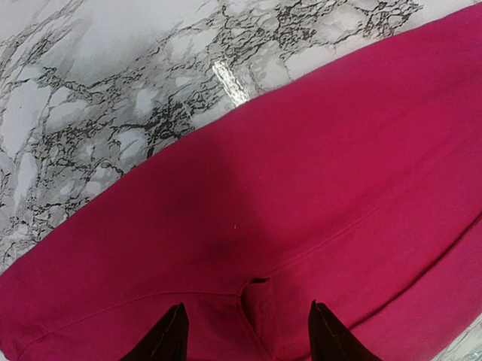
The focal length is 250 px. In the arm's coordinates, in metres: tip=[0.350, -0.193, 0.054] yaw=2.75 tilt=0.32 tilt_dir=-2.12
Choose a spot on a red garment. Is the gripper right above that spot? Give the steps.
Red garment: at (334, 189)
Where the gripper would land: (244, 274)
Offset right in the picture ≈ 0.049 m
Offset up in the picture ≈ 0.045 m
Picture right, in the arm's axes = (cos(yaw), sin(yaw)) = (cos(2.75), sin(2.75)) = (-0.924, 0.382)
Picture up, in the arm's axes = (-sin(yaw), cos(yaw)) = (-0.382, -0.924)
Move = offset right × picture right + offset up × picture up = 0.049 × (-0.924, 0.382) + 0.045 × (-0.382, -0.924) = (-0.062, -0.023) m
New position = tip + move = (0.350, -0.193) + (-0.062, -0.023) = (0.288, -0.216) m
Length of the move = √((-0.062)² + (-0.023)²) = 0.066 m
Lined up (within 0.02 m)? 0.066 ≥ 0.02, so no
